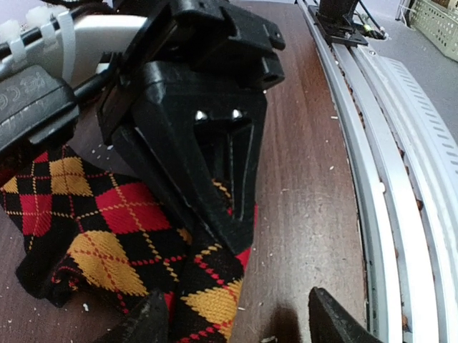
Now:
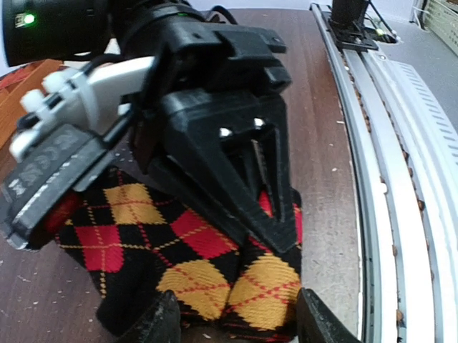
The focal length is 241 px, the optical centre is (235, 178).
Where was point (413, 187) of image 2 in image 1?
[411, 186]
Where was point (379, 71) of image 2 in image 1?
[370, 67]
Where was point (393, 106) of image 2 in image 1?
[385, 102]
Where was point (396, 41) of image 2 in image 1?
[384, 38]
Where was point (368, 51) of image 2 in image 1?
[358, 46]
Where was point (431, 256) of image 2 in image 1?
[432, 257]
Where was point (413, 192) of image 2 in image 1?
[412, 191]
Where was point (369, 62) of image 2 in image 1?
[359, 57]
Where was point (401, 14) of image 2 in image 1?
[388, 11]
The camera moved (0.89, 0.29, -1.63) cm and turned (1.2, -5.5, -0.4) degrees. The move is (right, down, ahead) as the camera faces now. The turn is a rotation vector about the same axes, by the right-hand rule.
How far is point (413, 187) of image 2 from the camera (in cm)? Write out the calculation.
Same point in image 1: (411, 186)
Lens distortion: too large to triangulate
Depth by eye ≈ 15.4 cm
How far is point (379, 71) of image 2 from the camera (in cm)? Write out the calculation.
Same point in image 1: (370, 67)
Lens distortion: too large to triangulate
Depth by eye ≈ 25.3 cm
